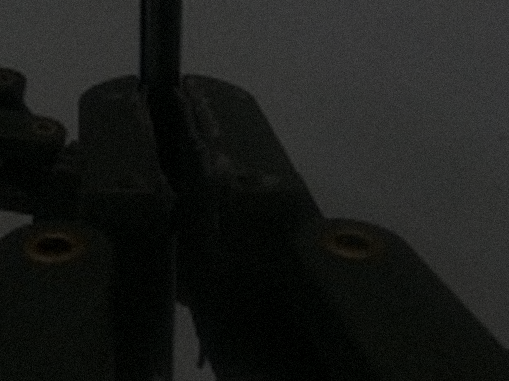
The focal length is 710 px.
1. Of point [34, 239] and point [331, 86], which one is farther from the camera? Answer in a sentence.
It's point [331, 86].
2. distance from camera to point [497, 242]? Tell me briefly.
Looks like 223 millimeters.
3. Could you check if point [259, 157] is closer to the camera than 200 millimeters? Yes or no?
yes
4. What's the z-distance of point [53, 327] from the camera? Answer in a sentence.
I'd say 61 millimeters.
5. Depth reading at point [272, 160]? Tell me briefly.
About 88 millimeters.
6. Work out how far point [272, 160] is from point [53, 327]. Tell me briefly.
Around 37 millimeters, point to point.
